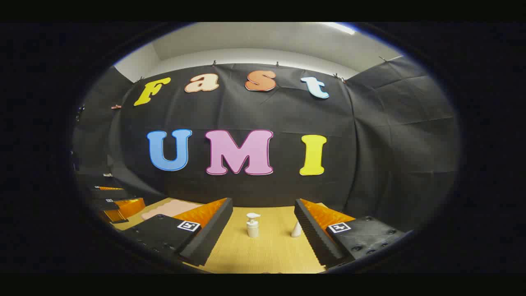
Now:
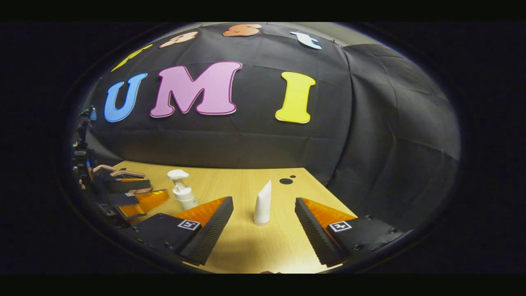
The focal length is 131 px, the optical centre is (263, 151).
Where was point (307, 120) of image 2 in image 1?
[322, 171]
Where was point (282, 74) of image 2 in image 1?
[302, 138]
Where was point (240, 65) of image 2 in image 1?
[271, 133]
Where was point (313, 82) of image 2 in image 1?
[325, 140]
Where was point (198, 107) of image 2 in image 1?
[246, 170]
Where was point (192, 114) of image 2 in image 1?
[241, 174]
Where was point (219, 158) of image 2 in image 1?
[260, 202]
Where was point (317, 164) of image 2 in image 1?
[332, 200]
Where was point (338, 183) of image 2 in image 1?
[350, 212]
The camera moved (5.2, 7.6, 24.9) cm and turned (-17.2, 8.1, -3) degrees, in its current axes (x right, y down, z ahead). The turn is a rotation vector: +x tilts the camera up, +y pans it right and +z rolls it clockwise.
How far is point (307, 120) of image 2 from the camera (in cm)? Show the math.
Match in image 1: (322, 171)
Lens distortion: too large to triangulate
Depth ≈ 55.5 cm
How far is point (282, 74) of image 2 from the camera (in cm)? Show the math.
Match in image 1: (302, 138)
Lens distortion: too large to triangulate
Depth ≈ 45.8 cm
